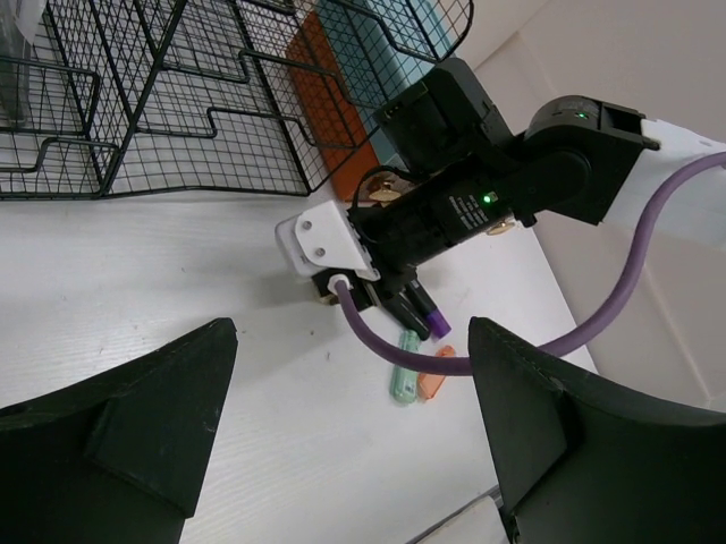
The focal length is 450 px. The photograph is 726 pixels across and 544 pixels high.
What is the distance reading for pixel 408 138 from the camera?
0.309 m

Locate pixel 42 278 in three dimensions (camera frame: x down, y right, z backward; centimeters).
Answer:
(0.0, -22.7, -30.8)

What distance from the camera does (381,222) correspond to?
13.80 inches

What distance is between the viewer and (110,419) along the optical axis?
0.077 meters

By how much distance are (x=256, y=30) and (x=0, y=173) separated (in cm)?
37.5

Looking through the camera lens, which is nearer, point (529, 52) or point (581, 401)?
point (581, 401)

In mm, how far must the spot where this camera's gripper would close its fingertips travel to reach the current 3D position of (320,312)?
302

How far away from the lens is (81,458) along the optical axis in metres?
0.069

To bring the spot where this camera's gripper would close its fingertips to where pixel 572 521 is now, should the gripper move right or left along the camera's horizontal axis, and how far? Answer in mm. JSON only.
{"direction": "right", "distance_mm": 42}

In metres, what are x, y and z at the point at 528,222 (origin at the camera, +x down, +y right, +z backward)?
(-0.039, 0.112, -0.306)

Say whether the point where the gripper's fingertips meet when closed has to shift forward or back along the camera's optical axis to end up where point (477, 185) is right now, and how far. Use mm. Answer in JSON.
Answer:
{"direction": "forward", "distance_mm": 161}

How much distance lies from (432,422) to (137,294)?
320 mm

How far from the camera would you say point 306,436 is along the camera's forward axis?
0.383m

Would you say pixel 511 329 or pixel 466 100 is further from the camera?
pixel 511 329

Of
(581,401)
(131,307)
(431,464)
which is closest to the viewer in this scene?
(581,401)

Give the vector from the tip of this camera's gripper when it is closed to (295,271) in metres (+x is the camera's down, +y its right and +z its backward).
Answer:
(-0.021, -0.039, -0.135)

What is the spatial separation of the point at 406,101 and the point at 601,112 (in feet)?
0.404

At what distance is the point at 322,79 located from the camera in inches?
20.86

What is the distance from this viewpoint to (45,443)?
6.2 cm

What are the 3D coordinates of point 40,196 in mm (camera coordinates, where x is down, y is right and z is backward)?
(-61, -241, -325)

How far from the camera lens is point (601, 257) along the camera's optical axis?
77.7 centimetres

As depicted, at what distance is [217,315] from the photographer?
0.378m

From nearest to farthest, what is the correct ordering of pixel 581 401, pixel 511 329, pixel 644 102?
pixel 581 401, pixel 511 329, pixel 644 102

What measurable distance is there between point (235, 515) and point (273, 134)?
391mm

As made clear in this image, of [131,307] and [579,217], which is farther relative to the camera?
[131,307]

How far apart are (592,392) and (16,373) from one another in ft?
1.085

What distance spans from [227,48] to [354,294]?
0.378 m
